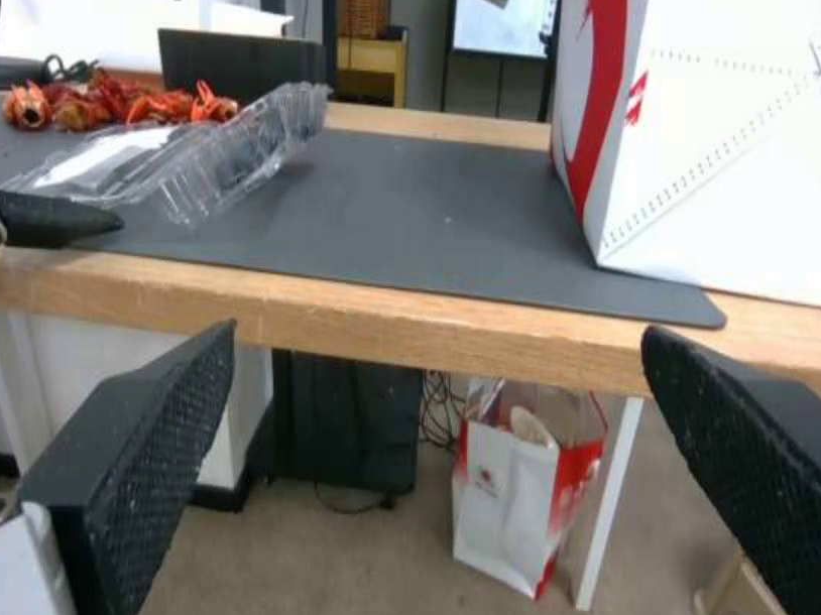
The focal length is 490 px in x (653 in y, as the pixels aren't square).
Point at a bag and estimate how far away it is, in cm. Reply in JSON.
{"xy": [531, 440], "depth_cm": 104.5}
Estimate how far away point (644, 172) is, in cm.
31.3
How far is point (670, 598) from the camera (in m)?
1.113
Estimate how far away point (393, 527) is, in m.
1.207
